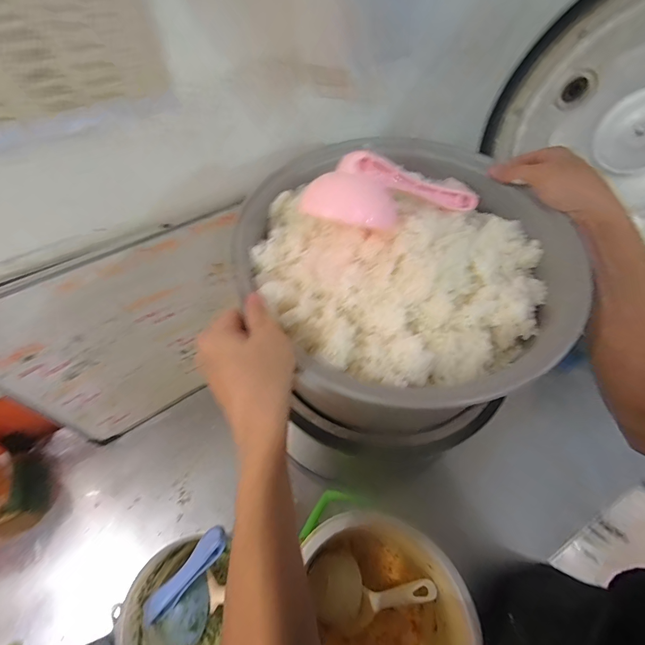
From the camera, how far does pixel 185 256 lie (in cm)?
49.8

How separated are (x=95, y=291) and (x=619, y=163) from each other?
679 mm

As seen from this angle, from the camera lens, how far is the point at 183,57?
0.34 meters

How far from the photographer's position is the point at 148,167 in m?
0.41

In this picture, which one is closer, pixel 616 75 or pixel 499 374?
pixel 499 374

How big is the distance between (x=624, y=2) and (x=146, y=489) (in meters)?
1.00

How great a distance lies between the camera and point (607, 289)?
35.4cm

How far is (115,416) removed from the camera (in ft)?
2.10

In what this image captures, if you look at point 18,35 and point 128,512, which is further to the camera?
point 128,512

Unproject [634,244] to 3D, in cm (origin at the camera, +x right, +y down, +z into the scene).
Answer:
(31.8, -8.0, 34.2)

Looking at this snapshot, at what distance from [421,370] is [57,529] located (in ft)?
2.42

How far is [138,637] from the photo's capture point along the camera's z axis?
1.407ft

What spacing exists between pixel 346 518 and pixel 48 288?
1.555 feet

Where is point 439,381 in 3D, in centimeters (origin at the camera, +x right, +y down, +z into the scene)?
(11.4, 5.8, 32.6)

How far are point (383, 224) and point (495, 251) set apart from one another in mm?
137

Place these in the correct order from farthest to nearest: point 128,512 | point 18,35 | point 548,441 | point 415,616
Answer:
point 548,441, point 128,512, point 415,616, point 18,35

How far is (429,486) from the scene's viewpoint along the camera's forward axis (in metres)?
0.72

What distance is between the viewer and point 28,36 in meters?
0.28

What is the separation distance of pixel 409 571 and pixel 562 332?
17.57 inches

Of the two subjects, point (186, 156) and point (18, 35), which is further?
point (186, 156)

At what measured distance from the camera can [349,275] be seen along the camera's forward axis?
0.33 meters

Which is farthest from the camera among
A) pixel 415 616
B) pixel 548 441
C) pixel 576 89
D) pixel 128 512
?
pixel 548 441

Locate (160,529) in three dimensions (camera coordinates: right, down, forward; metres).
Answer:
(-0.292, 0.373, 0.604)
